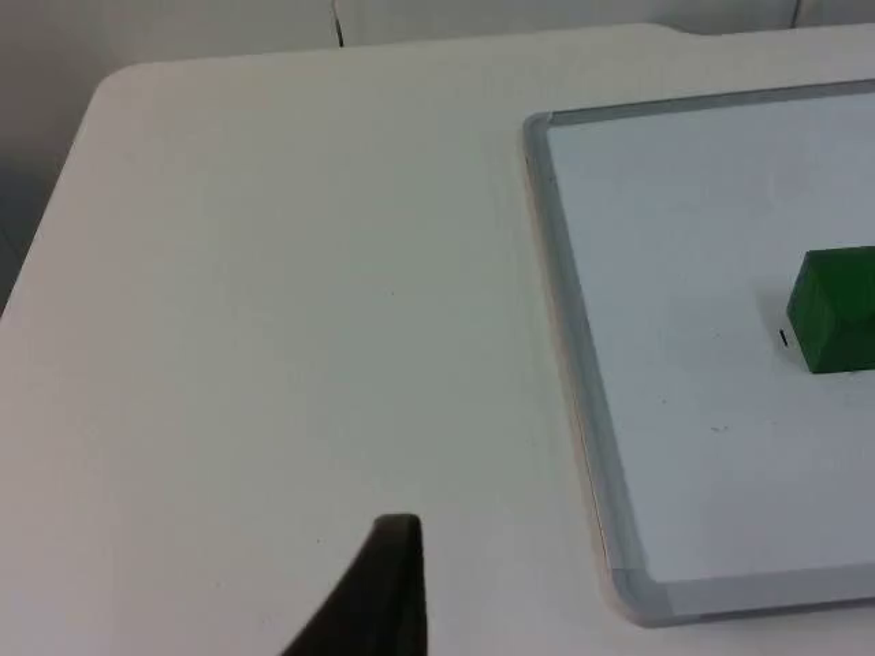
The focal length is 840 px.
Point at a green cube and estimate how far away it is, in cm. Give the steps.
Pixel: (830, 310)
Edges: (831, 250), (831, 372)
Size in the image = 372 - 250 = 122 px
Real size ≈ 6.6 cm
Distance from the camera = focal length · real size / size in the image = 840 · 6.6 / 122 = 45.4 cm
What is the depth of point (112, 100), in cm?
69.3
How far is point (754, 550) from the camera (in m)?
0.401
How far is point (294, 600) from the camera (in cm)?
39.7
